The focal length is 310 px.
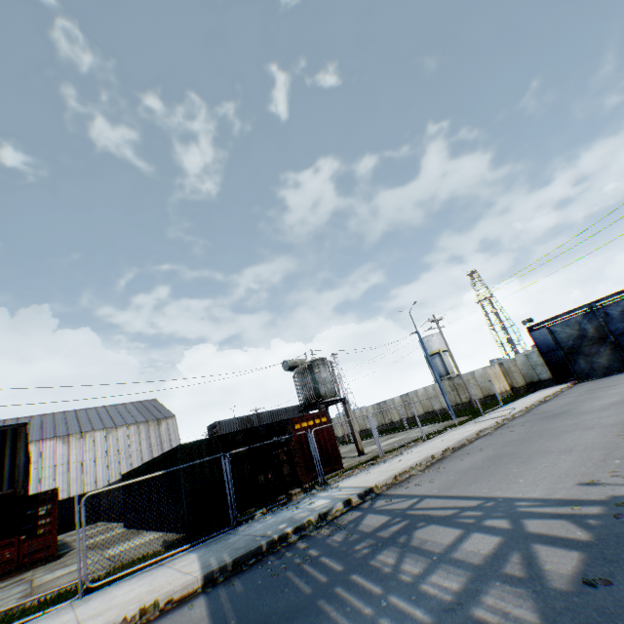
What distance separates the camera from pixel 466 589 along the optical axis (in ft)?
12.1

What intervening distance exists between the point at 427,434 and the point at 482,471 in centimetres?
1315

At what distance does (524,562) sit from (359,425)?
43.0 m

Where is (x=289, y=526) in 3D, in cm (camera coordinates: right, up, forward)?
(-58, -547, 794)

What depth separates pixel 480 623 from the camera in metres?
3.09

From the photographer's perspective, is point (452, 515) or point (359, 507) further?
point (359, 507)

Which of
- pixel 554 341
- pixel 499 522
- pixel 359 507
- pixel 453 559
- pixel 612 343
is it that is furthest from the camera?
pixel 554 341

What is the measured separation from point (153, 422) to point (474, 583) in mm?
56966

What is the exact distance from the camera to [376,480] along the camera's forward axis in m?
10.5

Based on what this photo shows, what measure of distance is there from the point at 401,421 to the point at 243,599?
37.5 meters

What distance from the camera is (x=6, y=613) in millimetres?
7750

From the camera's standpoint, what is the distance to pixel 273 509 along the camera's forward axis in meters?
10.4

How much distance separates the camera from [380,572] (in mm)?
4672

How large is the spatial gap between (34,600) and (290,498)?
7.01 metres

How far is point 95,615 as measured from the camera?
581cm

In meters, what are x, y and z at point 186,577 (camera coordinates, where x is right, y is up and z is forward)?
(-2.57, -5.45, 6.40)

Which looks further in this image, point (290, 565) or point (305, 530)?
point (305, 530)

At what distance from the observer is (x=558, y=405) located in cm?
1736

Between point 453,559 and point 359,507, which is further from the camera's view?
point 359,507

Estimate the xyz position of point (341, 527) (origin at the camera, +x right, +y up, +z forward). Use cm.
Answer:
(70, -506, 730)

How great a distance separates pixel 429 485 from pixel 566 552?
531cm

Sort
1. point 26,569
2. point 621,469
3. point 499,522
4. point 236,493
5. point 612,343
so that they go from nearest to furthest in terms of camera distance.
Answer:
point 499,522, point 621,469, point 236,493, point 26,569, point 612,343

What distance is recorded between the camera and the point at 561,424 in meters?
11.7
